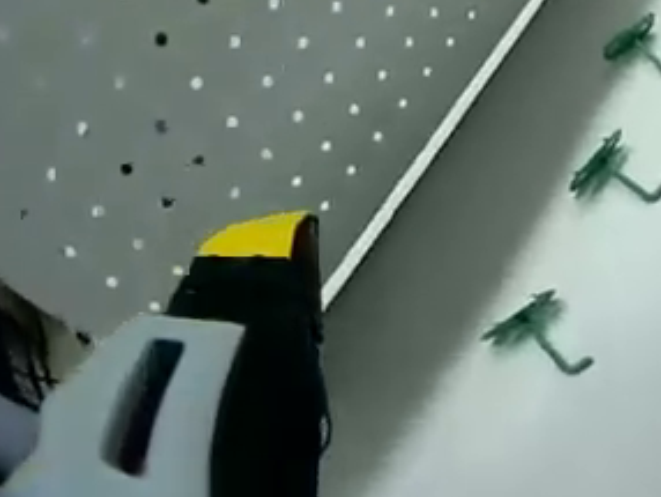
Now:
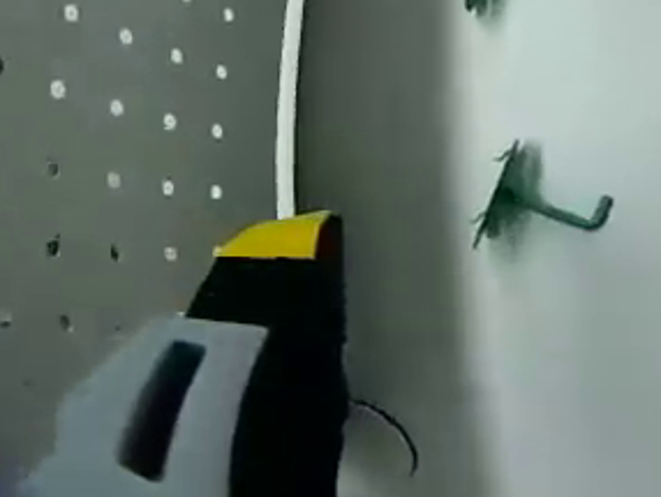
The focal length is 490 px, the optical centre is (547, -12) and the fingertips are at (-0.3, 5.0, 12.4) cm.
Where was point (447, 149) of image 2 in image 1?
[502, 274]
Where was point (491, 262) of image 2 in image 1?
[487, 355]
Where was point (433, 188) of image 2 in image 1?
[471, 302]
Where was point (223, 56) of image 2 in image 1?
[357, 160]
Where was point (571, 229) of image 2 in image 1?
[554, 365]
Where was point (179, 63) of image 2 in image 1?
[325, 151]
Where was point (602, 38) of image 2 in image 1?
[653, 254]
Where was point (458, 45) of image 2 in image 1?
[550, 215]
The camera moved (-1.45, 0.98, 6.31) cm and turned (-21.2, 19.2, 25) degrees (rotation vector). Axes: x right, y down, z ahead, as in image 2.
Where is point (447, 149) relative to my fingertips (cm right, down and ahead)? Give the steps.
Same point in image 1: (502, 274)
Lens distortion: too large to triangulate
Depth ≈ 19.3 cm
Right of the camera ≈ -4.2 cm
Down from the camera ≈ 6.7 cm
From the fingertips = (right, down, depth) − fingertips = (-4.2, 6.7, 19.3) − (-0.3, 5.0, 12.4) = (-3.9, 1.7, 6.9) cm
Would closing now pinch that exact spot? no
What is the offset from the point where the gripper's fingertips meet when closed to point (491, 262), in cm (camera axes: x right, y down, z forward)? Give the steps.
Same point in image 1: (487, 355)
Lens distortion: too large to triangulate
Depth ≈ 17.2 cm
Right of the camera ≈ -2.2 cm
Down from the camera ≈ 10.9 cm
From the fingertips = (right, down, depth) − fingertips = (-2.2, 10.9, 17.2) − (-0.3, 5.0, 12.4) = (-1.9, 5.9, 4.8) cm
Would closing now pinch that exact spot? no
